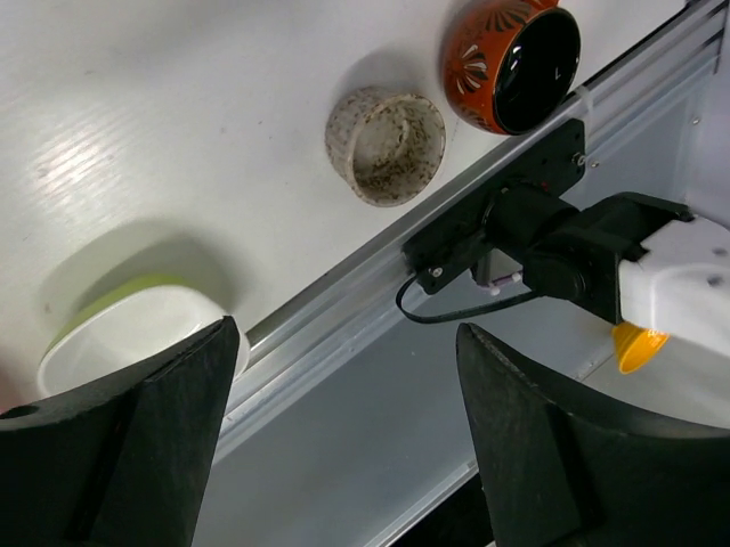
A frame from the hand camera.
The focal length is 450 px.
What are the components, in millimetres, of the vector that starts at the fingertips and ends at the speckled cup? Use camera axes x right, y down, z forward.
21, -114, 157
